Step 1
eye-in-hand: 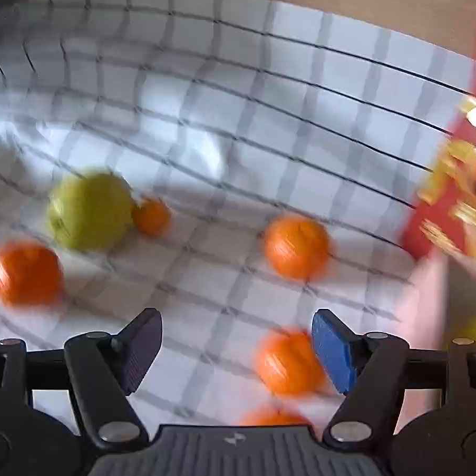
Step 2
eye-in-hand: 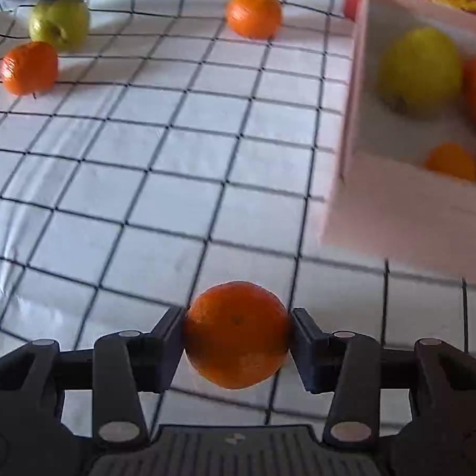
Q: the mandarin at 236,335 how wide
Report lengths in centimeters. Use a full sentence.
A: The real-world width of the mandarin at 236,335 is close to 3.5 cm.
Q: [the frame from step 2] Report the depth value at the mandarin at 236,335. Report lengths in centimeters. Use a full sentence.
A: Looking through the camera, the mandarin at 236,335 is about 12.0 cm away.
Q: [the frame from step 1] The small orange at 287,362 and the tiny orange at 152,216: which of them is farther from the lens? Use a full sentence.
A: Between the small orange at 287,362 and the tiny orange at 152,216, the object deeper in the scene is the tiny orange.
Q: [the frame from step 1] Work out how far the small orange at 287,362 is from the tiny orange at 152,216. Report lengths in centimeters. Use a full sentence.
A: Going straight from the small orange at 287,362 to the tiny orange at 152,216 covers 14.9 cm.
